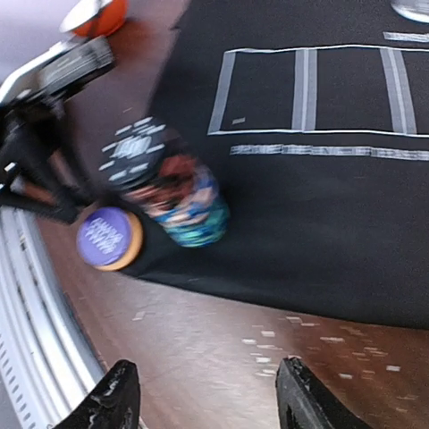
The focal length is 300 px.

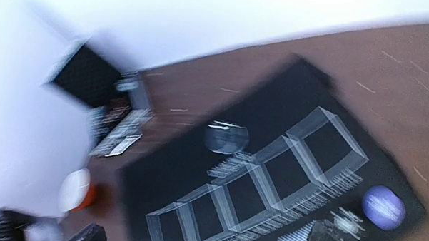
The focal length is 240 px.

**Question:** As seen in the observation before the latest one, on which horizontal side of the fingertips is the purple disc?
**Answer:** left

